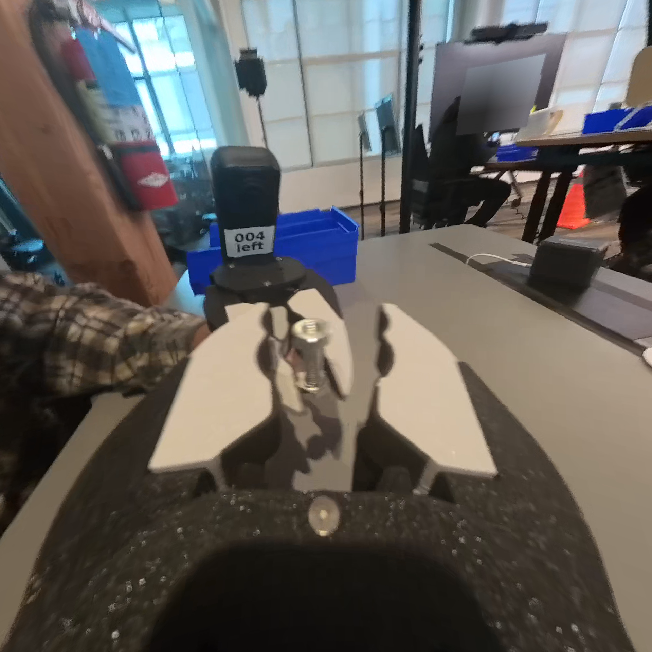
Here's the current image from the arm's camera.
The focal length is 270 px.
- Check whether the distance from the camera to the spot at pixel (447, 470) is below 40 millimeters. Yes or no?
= No
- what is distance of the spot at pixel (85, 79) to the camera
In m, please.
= 0.519
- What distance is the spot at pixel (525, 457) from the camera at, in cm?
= 6.3
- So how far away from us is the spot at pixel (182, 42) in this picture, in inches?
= 136.8
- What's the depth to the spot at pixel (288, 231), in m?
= 0.627
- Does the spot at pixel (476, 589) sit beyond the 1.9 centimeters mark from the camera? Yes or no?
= Yes
